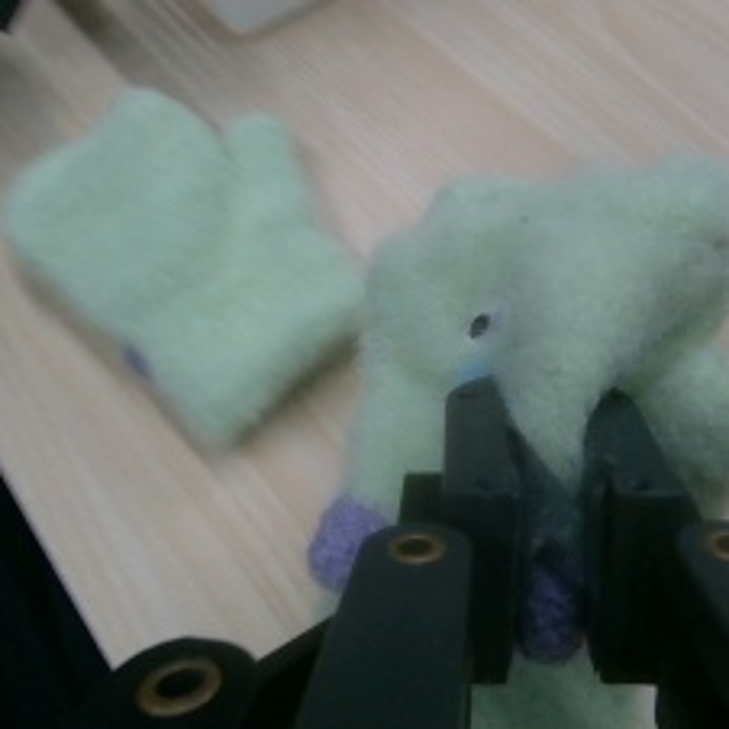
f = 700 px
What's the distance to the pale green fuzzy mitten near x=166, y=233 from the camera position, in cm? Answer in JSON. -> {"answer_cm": 19}
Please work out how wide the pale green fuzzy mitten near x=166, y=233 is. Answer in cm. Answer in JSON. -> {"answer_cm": 7}
